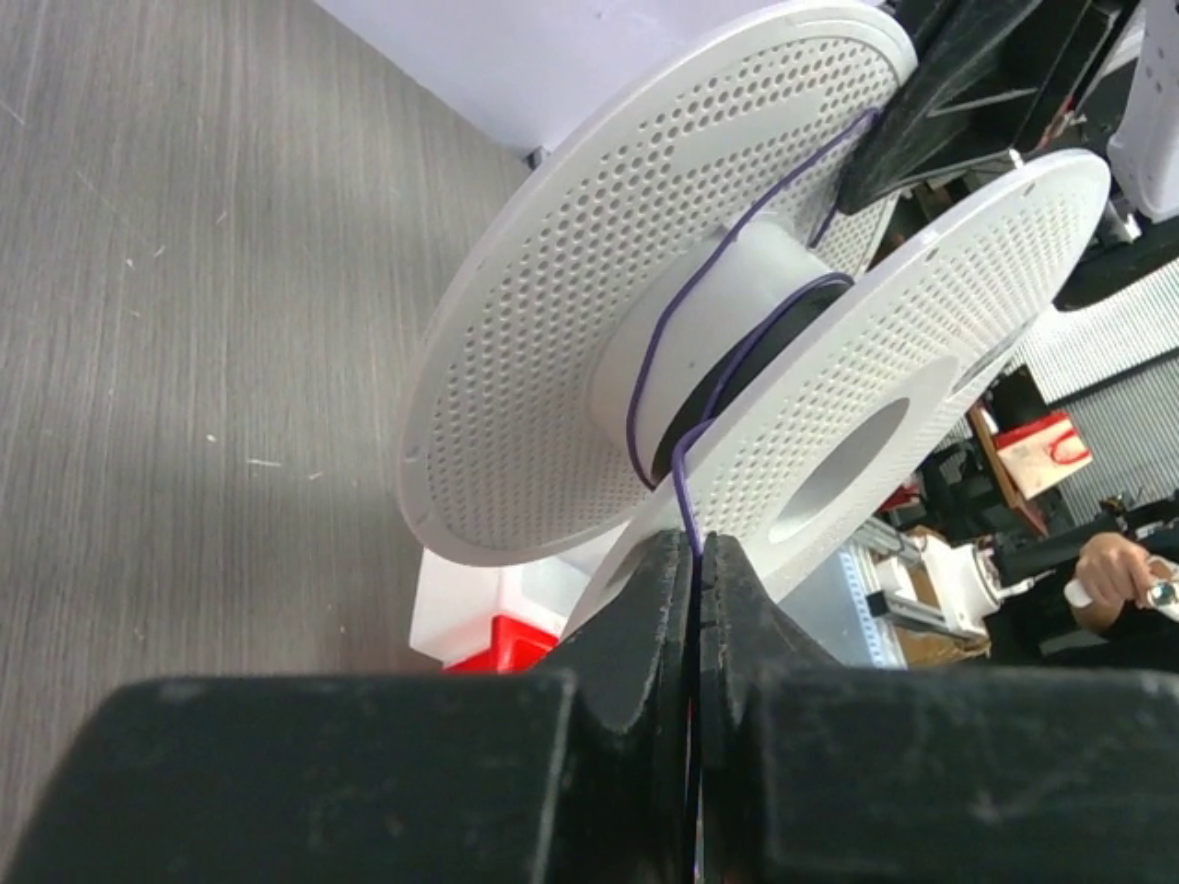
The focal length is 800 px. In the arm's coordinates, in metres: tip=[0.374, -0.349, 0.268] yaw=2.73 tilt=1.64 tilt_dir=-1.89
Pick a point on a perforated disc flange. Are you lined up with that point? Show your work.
Perforated disc flange: at (516, 477)
Going straight down, the gripper lands at: (88, 847)
Gap right in the image ≈ 0.002 m
Gap up in the image ≈ 0.056 m
Image right, in the arm's axes = (cos(yaw), sin(yaw)) = (cos(2.73), sin(2.73)) = (-0.916, 0.400)
Image up, in the arm's axes = (-sin(yaw), cos(yaw)) = (-0.400, -0.916)
Move = gap right × image right + gap up × image up = 0.002 × (-0.916, 0.400) + 0.056 × (-0.400, -0.916) = (-0.024, -0.050) m
Goal = tip + move = (0.374, -0.349) + (-0.024, -0.050) = (0.350, -0.399) m
Distance to move = √((-0.024)² + (-0.050)²) = 0.055 m
Lined up (within 0.02 m)? 0.055 ≥ 0.02, so no
